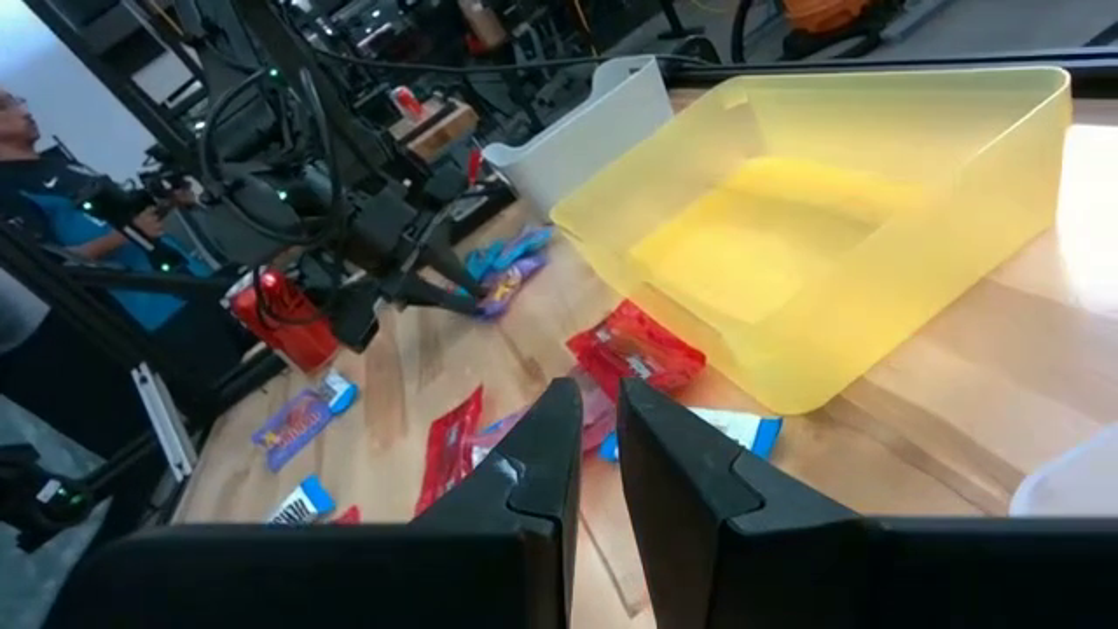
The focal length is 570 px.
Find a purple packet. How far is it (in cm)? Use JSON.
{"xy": [304, 416], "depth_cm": 54.6}
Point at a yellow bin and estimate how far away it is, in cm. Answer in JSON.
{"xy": [828, 198], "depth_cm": 37.0}
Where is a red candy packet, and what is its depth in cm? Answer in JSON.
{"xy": [626, 348], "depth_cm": 34.3}
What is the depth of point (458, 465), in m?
0.35
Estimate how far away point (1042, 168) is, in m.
0.23
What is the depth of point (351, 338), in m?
0.47
